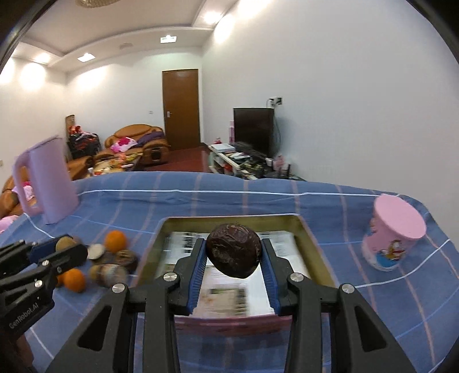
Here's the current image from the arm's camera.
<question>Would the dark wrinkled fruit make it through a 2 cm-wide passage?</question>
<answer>No</answer>
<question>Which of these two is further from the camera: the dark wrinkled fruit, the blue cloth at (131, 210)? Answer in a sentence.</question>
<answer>Between the blue cloth at (131, 210) and the dark wrinkled fruit, the one that lies farther from the camera is the blue cloth.</answer>
